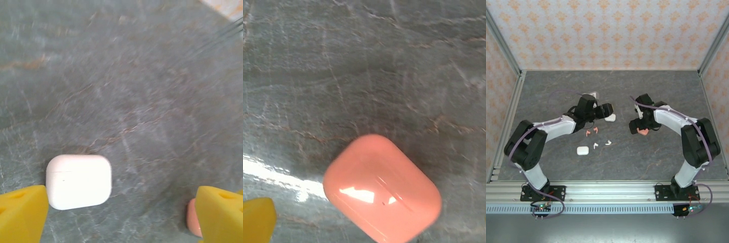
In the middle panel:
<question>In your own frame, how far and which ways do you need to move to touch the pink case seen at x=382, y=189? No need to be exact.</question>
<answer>0.00 m right, 0.00 m up and 0.01 m forward to get there.</answer>
